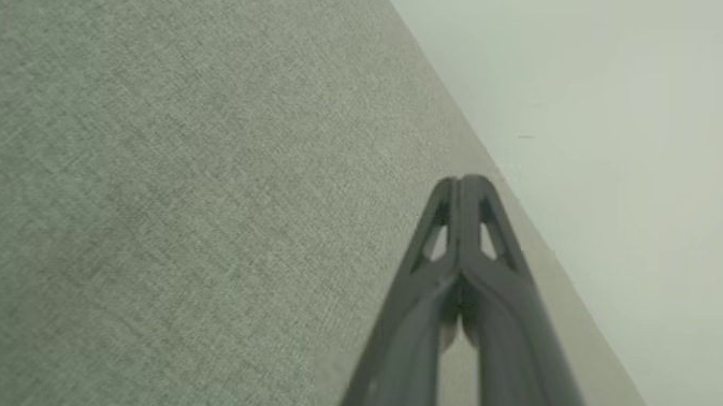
**Question:** I want the one farther from the camera, the spot at pixel (259, 230) or the spot at pixel (386, 235).
**Answer:** The spot at pixel (386, 235).

**Question:** 50 cm — is the spot at pixel (337, 319) closer than that to the camera? Yes or no?
**Answer:** Yes.

**Question:** what depth is the spot at pixel (33, 281) at
**Answer:** About 16.1 cm.

**Question:** Answer this for the image: the spot at pixel (90, 131) closer to the camera than the spot at pixel (554, 179)? Yes or no?
**Answer:** Yes.

**Question:** Camera-to-spot at pixel (538, 109) range?
**Answer:** About 62.2 cm.

**Question:** Find the distance between the spot at pixel (538, 109) and the spot at pixel (554, 179).
**Answer:** About 10.9 cm.

**Question:** How much is the distance from the spot at pixel (33, 281) to the spot at pixel (337, 319)?
**Answer:** About 12.6 cm.

